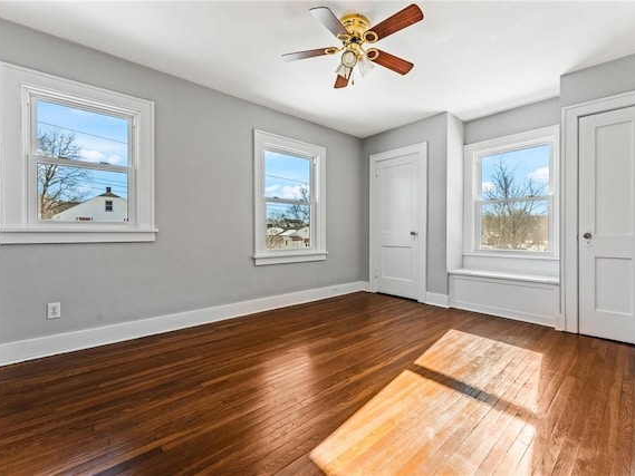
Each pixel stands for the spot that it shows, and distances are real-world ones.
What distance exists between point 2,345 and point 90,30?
250 centimetres

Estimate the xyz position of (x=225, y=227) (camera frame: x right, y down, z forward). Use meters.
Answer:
(-1.05, -0.12, 3.58)

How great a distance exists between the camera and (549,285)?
10.4ft

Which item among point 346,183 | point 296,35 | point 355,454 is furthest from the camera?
point 346,183

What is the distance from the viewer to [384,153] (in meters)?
4.84

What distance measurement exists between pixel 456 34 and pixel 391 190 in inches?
99.7

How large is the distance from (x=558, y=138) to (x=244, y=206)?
3760mm

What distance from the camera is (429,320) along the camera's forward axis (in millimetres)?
3456

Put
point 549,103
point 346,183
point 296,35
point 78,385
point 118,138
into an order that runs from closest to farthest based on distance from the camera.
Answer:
point 78,385 < point 296,35 < point 118,138 < point 549,103 < point 346,183

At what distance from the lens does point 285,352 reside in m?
2.60

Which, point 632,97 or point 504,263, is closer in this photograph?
point 632,97

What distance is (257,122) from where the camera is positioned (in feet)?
12.6

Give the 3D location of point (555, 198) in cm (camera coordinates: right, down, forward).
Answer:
(280, -46, 352)

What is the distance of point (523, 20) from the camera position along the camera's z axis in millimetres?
2234

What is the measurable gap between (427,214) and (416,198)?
0.99 ft

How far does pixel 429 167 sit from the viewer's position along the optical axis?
167 inches

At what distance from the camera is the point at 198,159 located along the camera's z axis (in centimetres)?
335

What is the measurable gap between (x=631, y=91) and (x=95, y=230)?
4.84 metres

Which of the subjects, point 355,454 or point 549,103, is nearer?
point 355,454

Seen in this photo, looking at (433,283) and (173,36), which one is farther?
(433,283)

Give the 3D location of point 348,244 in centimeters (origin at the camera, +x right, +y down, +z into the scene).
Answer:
(52, 11, 504)

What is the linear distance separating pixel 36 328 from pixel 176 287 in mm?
1070

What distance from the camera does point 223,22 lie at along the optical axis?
237 cm
